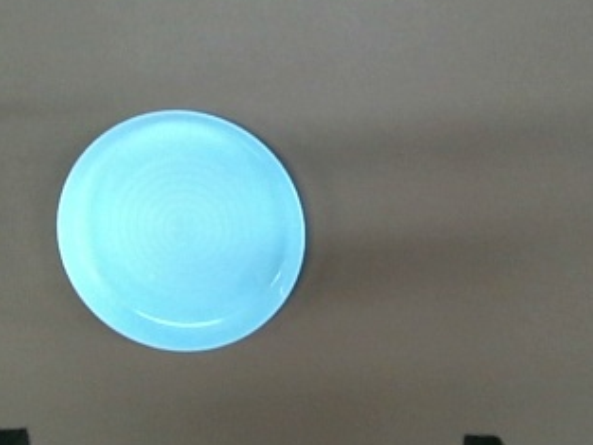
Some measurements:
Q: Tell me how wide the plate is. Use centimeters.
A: 18.3
